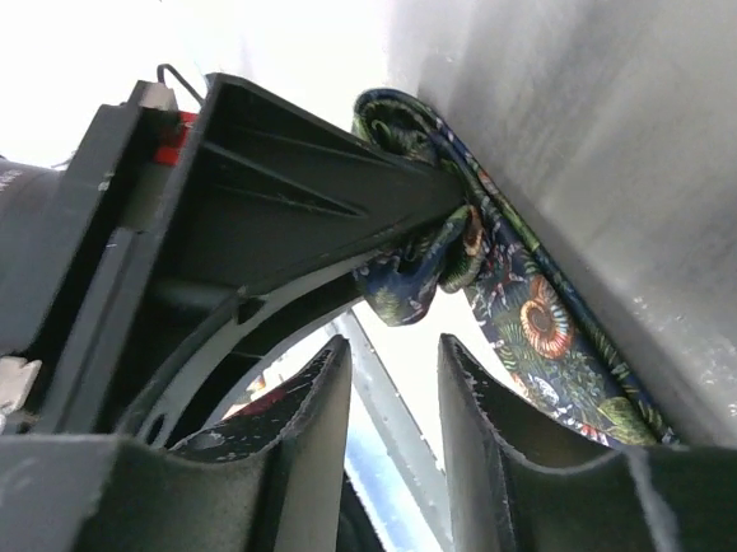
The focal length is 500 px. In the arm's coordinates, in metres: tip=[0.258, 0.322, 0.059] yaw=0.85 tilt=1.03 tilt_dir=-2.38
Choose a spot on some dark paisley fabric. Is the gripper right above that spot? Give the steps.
Dark paisley fabric: at (564, 364)
Spot straight below the gripper: (493, 296)
Offset right in the image ≈ 0.031 m
Offset up in the image ≈ 0.001 m
Image right, in the arm's axes = (cos(yaw), sin(yaw)) = (cos(0.85), sin(0.85)) = (0.660, 0.751)
Image up, in the arm's axes = (-sin(yaw), cos(yaw)) = (-0.751, 0.660)
Move = offset right * image right + offset up * image up = 0.031 * (0.660, 0.751) + 0.001 * (-0.751, 0.660) = (0.020, 0.024) m
Target = tip + move = (0.258, 0.322) + (0.020, 0.024) = (0.278, 0.346) m
Distance to move = sqrt(0.020^2 + 0.024^2) = 0.031 m
Lined up (within 0.02 m)? 0.031 >= 0.02, so no
